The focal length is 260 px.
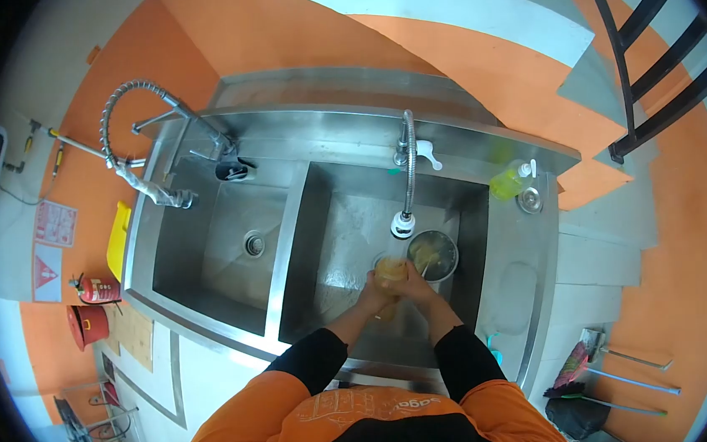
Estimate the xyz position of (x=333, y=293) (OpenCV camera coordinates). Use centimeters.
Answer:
(-7.6, 26.7, 91.6)

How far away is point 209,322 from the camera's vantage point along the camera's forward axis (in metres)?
0.65

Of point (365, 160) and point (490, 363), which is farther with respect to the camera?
point (365, 160)

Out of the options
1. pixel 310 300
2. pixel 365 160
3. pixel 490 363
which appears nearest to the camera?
pixel 490 363

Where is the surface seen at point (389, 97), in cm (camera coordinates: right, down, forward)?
(25.6, -89.4, 168.7)

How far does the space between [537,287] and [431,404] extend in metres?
0.48

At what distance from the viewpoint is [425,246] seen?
866 mm

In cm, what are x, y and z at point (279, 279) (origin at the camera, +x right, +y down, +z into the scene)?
(-19.7, 15.3, 64.6)

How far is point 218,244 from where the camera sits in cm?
103.1

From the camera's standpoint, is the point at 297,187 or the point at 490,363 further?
the point at 297,187

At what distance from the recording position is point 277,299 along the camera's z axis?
2.088 ft

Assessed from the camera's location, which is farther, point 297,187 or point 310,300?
point 310,300

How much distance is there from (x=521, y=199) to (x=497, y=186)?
0.10 meters

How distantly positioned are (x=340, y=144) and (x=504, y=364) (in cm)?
76.6

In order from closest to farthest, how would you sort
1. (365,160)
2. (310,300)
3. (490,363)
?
(490,363), (365,160), (310,300)

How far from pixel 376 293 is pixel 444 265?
0.34 m

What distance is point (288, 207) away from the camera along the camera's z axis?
0.68 metres

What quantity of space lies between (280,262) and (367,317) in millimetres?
268

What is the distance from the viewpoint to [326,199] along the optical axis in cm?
95.0

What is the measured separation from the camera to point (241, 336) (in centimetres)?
62.5

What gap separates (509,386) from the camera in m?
0.28

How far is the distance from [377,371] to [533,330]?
435 millimetres

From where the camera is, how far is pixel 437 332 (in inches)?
19.00
